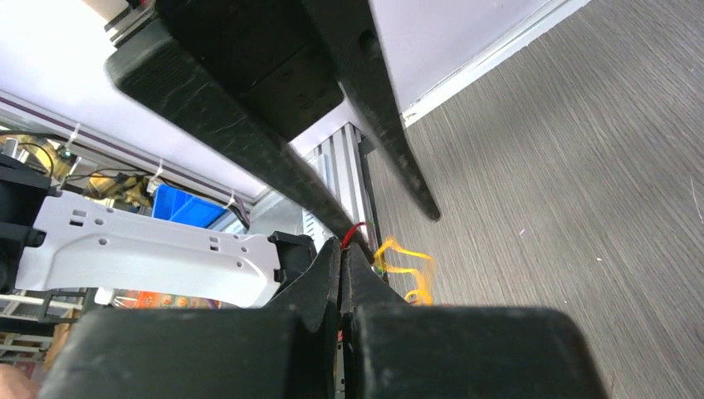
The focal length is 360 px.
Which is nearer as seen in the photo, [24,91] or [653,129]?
[653,129]

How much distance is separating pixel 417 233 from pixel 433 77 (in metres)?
0.271

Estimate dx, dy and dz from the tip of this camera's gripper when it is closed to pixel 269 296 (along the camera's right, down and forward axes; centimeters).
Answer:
(-7.4, 7.2, 20.3)

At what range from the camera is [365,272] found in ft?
0.340

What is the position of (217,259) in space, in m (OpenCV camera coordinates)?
(-0.117, 0.050, 0.324)

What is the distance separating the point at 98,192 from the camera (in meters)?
0.629

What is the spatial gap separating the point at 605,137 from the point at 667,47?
0.309 ft

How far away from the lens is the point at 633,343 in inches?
10.53

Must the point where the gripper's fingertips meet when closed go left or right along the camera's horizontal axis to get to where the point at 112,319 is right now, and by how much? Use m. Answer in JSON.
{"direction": "left", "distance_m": 0.019}

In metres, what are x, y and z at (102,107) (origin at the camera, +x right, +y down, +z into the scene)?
(-0.377, -0.148, 0.547)

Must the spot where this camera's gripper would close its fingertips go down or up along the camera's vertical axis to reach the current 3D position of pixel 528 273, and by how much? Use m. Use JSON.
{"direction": "down", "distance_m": 0.048}

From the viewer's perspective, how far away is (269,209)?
2.345 feet

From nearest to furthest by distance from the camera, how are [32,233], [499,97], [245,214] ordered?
1. [32,233]
2. [499,97]
3. [245,214]

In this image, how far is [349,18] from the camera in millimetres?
112

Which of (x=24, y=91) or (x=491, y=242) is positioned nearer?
(x=491, y=242)

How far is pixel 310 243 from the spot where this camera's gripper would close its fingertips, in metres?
0.268

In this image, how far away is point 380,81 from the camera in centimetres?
12.7

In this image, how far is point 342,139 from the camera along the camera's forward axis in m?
0.630

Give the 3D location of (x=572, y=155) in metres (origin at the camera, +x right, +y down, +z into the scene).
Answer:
(0.220, -0.048, 0.348)

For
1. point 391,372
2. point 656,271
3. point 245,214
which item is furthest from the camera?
point 245,214

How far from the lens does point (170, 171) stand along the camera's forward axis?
65.4 centimetres

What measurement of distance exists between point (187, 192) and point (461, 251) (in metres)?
0.521

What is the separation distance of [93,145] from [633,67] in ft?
2.362

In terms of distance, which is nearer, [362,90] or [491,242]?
[362,90]

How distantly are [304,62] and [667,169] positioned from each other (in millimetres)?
326

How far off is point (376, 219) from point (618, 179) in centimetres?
28.3

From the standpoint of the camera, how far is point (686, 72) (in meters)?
0.306
